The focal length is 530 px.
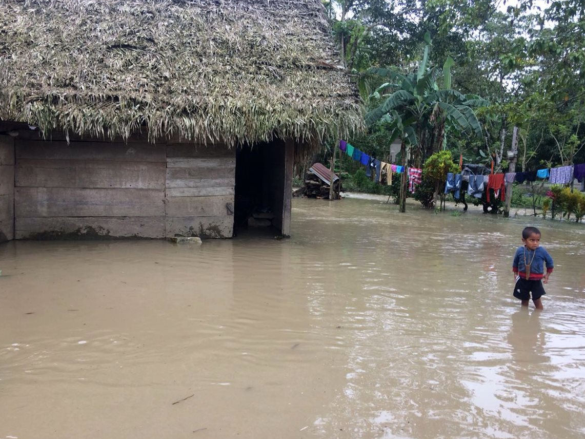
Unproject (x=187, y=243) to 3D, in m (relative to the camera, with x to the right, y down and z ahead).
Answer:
(-1.59, 0.37, 8.02)

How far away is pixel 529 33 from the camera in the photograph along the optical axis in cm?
1750

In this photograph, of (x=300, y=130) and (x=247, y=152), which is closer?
(x=300, y=130)

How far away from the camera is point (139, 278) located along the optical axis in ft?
19.3

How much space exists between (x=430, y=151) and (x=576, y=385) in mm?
15311

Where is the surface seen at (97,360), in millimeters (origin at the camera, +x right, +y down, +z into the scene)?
(-1313, 948, 3544)

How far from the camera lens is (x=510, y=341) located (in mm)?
4285

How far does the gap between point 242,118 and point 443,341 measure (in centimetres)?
465

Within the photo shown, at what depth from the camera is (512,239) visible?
407 inches

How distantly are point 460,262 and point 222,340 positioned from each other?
15.5 ft

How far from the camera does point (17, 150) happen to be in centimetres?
775

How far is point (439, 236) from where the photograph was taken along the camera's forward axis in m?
10.4

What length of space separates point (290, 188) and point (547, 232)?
6249 millimetres

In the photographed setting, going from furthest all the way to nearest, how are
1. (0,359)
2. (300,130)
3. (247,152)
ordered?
(247,152) > (300,130) > (0,359)

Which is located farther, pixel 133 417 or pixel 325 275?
pixel 325 275

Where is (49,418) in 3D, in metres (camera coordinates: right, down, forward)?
(-1.28, 1.05, 2.78)

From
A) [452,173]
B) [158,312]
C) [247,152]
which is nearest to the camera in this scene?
[158,312]

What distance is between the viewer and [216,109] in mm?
7576

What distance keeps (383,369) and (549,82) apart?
7.71 m

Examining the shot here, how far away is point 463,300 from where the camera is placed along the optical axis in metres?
5.55

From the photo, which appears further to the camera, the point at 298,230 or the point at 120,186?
the point at 298,230

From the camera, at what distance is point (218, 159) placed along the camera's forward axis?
8.44 meters

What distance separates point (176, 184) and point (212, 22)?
9.35 ft
